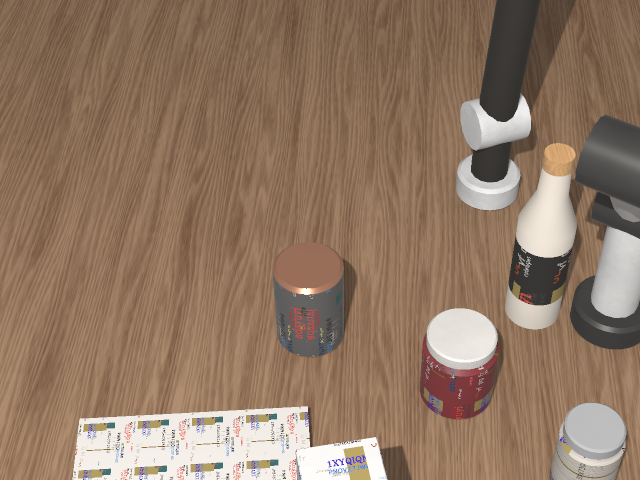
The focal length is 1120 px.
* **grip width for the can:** 7.1 centimetres
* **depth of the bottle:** 113.6 centimetres
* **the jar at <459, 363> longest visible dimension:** 11.4 centimetres
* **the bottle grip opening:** 5.9 centimetres
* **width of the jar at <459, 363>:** 7.2 centimetres
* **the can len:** 12.5 centimetres
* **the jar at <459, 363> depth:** 108.2 centimetres
